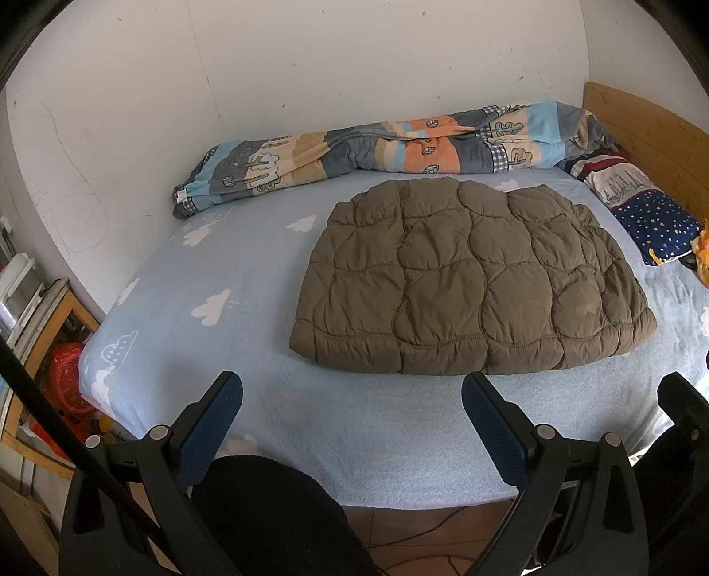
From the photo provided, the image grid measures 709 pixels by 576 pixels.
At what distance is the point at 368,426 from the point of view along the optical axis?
292mm

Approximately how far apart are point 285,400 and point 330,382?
65 mm

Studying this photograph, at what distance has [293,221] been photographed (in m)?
0.668

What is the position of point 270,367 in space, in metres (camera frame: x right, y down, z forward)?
(-0.117, 0.102, 0.366)

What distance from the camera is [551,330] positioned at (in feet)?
0.806

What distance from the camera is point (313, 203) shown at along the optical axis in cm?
72.4

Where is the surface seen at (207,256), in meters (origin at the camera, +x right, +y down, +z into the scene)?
(-0.375, -0.101, 0.628)

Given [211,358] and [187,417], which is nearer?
[187,417]

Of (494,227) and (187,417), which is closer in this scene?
(187,417)

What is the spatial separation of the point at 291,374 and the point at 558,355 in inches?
13.22

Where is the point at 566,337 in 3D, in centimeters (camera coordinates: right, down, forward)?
(24.3, 4.8, 23.9)

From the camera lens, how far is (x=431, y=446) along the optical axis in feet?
0.870

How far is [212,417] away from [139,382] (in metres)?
0.462

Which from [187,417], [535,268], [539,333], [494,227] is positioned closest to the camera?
[187,417]

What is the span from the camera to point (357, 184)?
0.770 meters

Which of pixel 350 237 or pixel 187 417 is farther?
pixel 350 237

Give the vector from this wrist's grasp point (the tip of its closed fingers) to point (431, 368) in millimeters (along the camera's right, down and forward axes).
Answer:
(85, 44, 150)

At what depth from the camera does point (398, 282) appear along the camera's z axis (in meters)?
0.316

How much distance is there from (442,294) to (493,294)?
5.8cm

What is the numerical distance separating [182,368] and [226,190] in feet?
2.213

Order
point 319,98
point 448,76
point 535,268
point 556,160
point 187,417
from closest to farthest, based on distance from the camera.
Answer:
point 187,417 → point 535,268 → point 556,160 → point 448,76 → point 319,98

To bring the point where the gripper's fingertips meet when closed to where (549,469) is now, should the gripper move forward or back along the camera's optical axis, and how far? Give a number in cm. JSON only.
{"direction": "back", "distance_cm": 8.6}

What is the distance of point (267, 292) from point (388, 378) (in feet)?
0.914

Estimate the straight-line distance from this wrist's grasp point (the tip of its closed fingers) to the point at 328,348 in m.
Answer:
0.173

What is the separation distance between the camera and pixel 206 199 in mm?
839

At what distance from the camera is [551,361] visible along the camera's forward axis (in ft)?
0.798

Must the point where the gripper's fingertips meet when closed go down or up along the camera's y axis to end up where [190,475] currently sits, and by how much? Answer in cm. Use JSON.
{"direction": "down", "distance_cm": 2.1}
